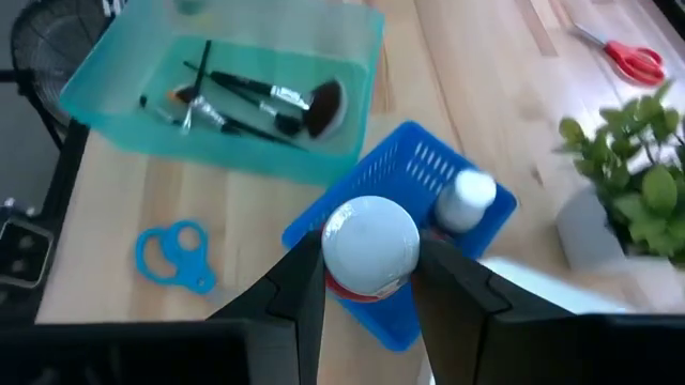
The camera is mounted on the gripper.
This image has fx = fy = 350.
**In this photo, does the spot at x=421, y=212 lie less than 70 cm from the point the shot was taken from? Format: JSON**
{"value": true}

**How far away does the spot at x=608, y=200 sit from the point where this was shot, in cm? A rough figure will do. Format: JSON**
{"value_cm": 23}

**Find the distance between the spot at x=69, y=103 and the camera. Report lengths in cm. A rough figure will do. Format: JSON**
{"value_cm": 29}

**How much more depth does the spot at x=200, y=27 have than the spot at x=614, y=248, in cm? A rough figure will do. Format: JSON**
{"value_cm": 15}

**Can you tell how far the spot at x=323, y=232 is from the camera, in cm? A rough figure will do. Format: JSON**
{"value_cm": 10}

